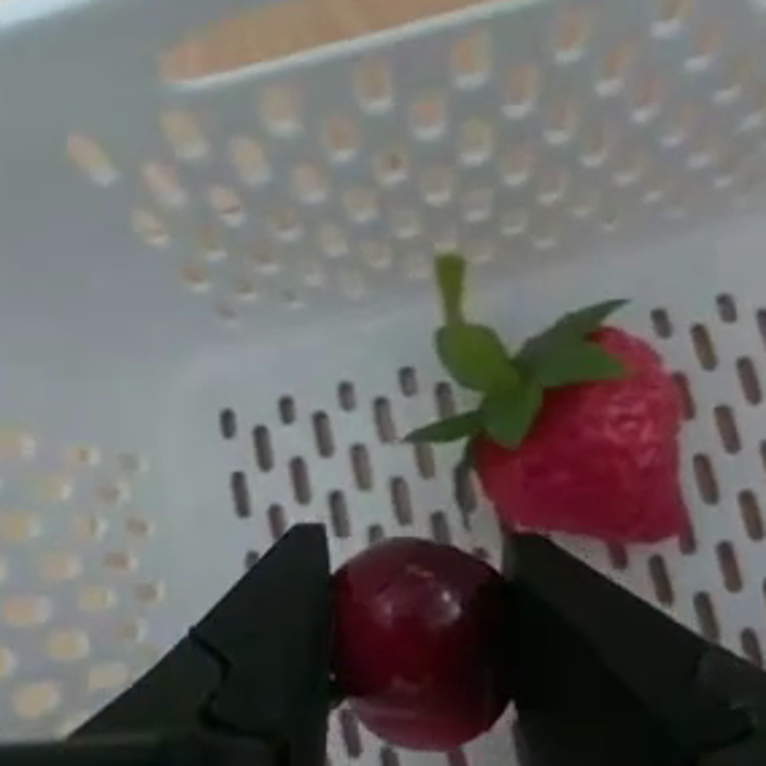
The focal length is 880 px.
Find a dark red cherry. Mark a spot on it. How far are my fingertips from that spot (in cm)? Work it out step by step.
Where the fingertips would meet: at (436, 579), depth: about 11.0 cm
Dark red cherry: at (419, 640), depth: about 8.7 cm
Forward = object depth - fingertip depth = 8.7 - 11.0 = -2.3 cm
Right of the fingertips: about -0.4 cm
Down from the fingertips: about 0.2 cm
Total distance = sqrt(forward^2 + right^2 + down^2) = sqrt((-2.3)^2 + (-0.4)^2 + 0.2^2) = 2.3 cm
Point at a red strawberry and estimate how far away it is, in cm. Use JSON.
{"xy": [578, 440], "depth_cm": 11.4}
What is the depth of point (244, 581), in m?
0.090
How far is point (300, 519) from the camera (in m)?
0.141
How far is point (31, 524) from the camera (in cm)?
10.6
